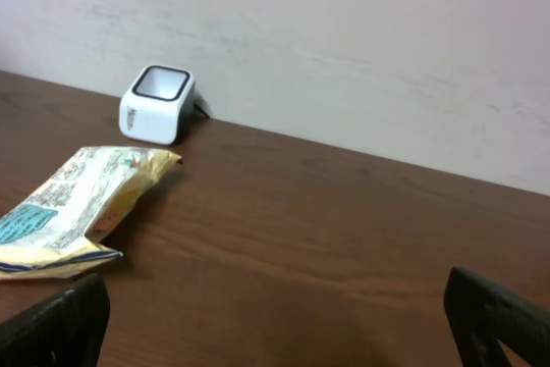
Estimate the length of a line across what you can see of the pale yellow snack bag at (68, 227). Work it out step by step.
Real span ≈ 19.3 cm
Opposite edges: (3, 279), (166, 151)
Span in pixels = sqrt((166 - 3)^2 + (279 - 151)^2) = 207 px
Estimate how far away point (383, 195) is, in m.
0.496
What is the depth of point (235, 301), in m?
0.291
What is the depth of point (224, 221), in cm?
37.9
